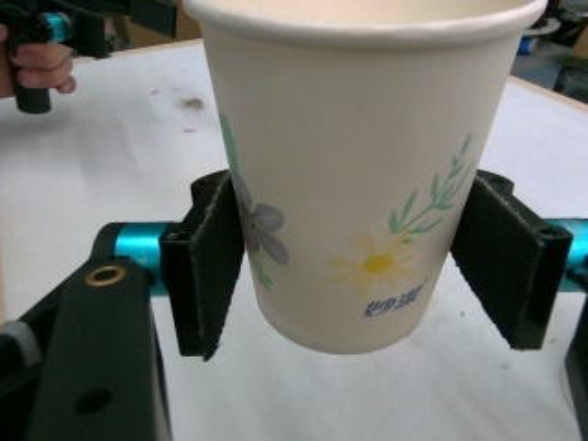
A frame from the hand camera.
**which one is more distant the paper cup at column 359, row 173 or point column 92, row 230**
Point column 92, row 230.

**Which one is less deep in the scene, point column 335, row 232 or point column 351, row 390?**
Point column 335, row 232.

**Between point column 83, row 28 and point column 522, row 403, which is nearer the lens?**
Point column 522, row 403.

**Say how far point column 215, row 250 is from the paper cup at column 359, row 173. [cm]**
About 3.3 centimeters.

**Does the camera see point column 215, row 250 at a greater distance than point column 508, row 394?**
No.

